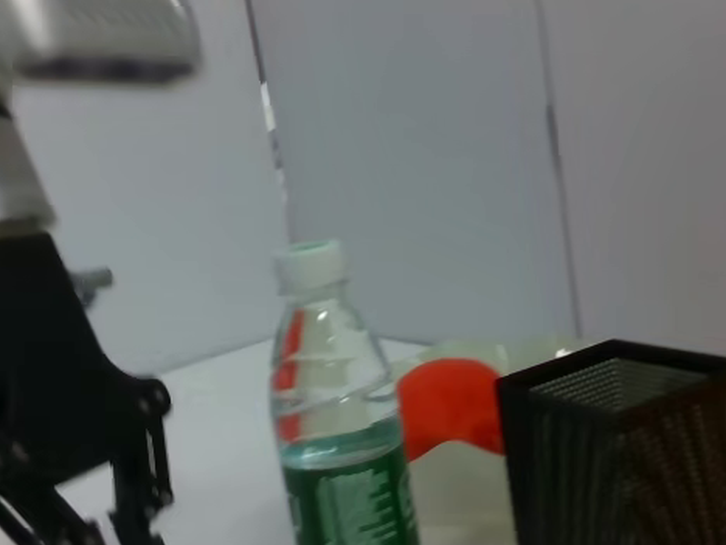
What's the distance to pixel (717,258) from the camera position in cm? 63.8
What's the distance to pixel (574,460) from the camera position in cm? 37.5
What's the distance to pixel (120,132) from the camera position in cm? 95.8
What's the distance to pixel (278,86) from the camera position in cm? 101.9
